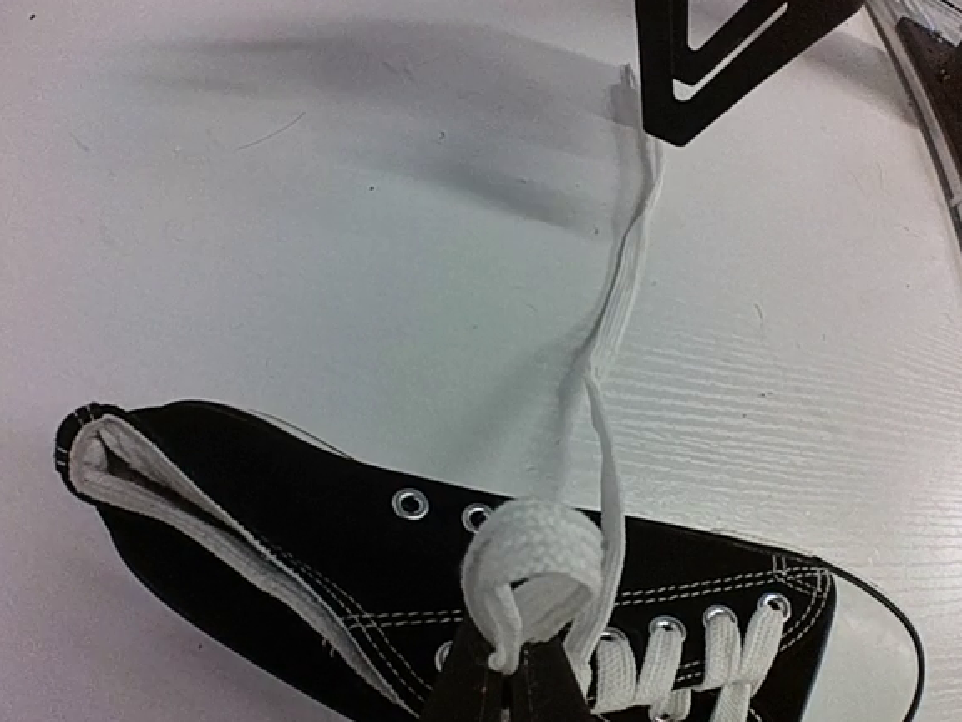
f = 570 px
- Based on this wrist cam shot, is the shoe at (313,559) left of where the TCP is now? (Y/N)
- Y.
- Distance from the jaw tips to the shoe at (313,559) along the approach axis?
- 2.1 centimetres.
